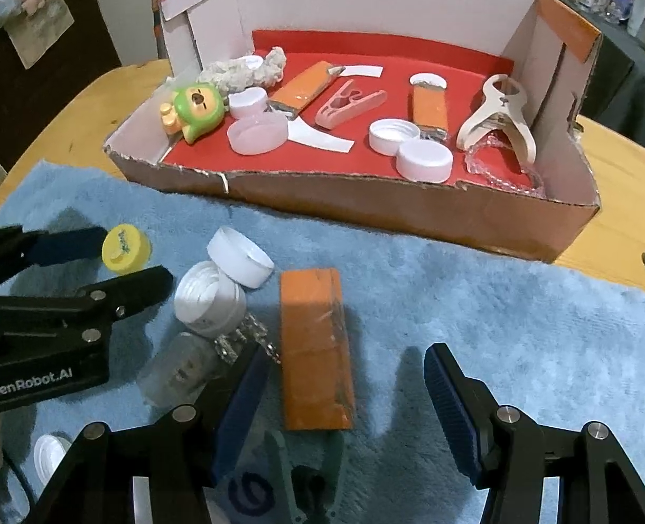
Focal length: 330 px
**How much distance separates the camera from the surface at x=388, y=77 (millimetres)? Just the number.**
222

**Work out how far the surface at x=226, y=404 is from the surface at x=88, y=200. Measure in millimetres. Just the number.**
197

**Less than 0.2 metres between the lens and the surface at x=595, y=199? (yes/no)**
yes

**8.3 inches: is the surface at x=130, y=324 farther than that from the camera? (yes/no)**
no

